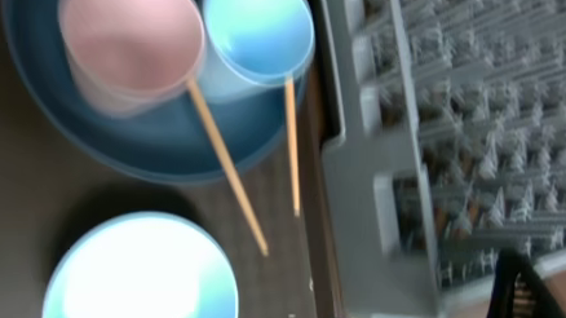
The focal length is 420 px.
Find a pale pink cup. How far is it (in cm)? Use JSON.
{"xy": [127, 13], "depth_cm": 22.8}
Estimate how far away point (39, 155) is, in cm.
27.9
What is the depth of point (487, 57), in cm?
45.7
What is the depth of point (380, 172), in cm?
32.1
